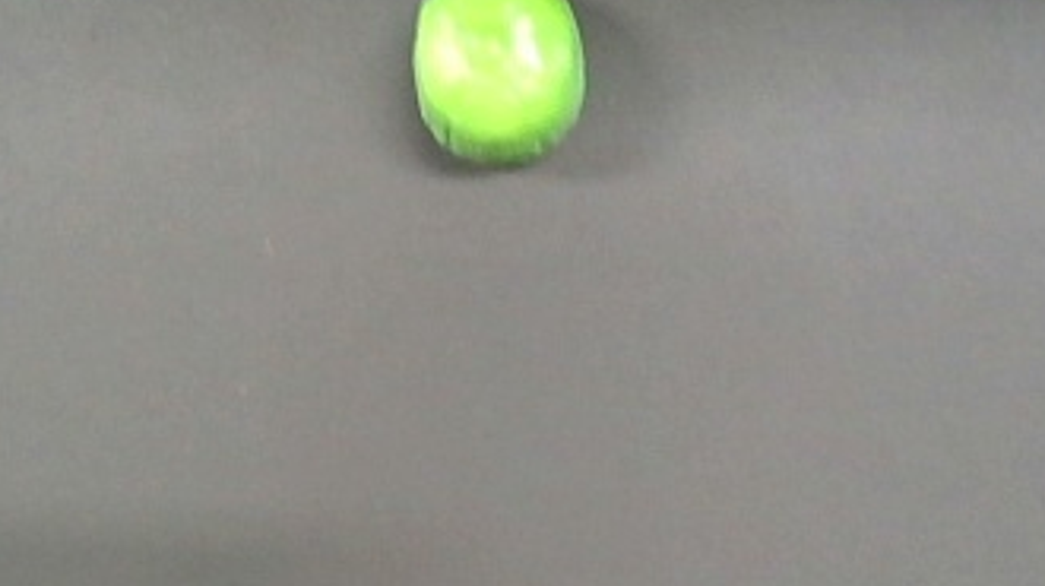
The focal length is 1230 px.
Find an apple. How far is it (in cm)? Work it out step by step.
Position in the image: (498, 61)
Edge pixels: (413, 63), (584, 63)
Span in the image = 584 - 413 = 171 px
Real span ≈ 6.5 cm
Distance = focal length · real span / span in the image = 1230 · 6.5 / 171 = 46.8 cm
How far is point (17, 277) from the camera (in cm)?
53.2
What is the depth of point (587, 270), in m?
0.526
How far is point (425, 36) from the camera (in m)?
0.462
